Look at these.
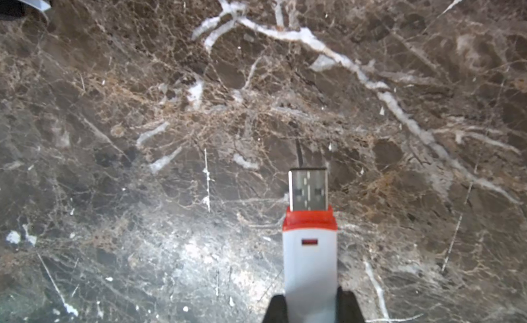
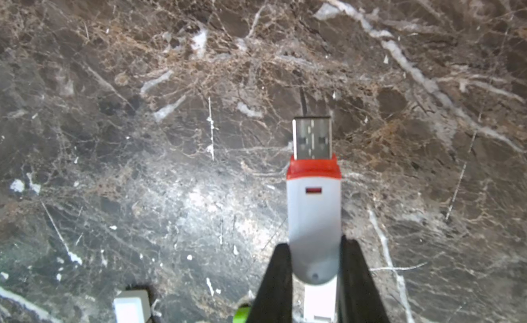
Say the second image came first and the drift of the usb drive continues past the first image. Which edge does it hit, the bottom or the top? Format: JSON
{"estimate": "the bottom"}
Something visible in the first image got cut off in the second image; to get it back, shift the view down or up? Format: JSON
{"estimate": "up"}
